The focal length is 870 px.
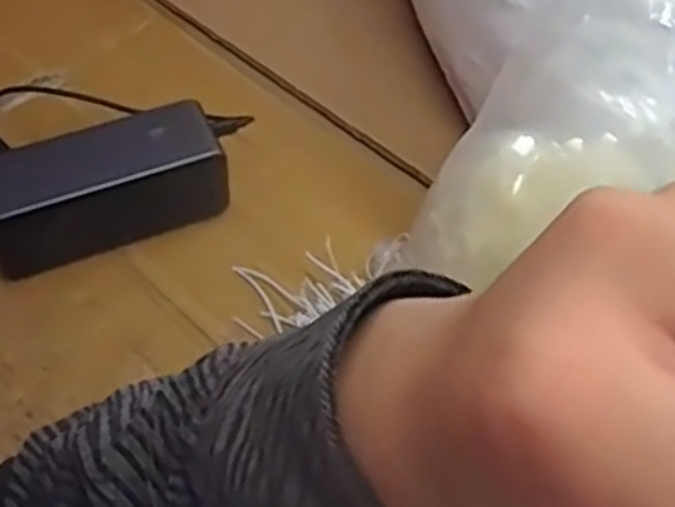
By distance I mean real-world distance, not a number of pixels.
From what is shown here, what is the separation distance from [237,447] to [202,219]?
30.5 cm

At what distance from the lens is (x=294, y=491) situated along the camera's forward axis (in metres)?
0.200

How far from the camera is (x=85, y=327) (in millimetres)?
462

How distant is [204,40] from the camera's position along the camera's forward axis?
60.7cm

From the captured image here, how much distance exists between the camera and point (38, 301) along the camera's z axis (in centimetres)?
46.8

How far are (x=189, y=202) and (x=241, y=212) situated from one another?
3.4 centimetres

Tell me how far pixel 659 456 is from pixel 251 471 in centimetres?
11.7

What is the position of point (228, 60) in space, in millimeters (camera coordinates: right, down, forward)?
(-76, -135, 594)

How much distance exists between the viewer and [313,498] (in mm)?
197

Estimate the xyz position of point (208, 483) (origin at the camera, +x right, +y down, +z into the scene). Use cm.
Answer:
(-3.3, 5.7, 22.4)

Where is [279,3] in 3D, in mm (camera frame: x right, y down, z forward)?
(-44, -189, 638)

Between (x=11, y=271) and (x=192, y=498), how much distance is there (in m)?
0.281

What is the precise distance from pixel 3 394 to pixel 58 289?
63mm

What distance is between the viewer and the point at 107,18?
626 millimetres

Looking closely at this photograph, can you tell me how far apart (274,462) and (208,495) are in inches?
1.24

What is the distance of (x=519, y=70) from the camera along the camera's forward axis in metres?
0.435

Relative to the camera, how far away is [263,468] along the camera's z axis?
8.11 inches

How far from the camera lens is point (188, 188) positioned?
0.480 metres
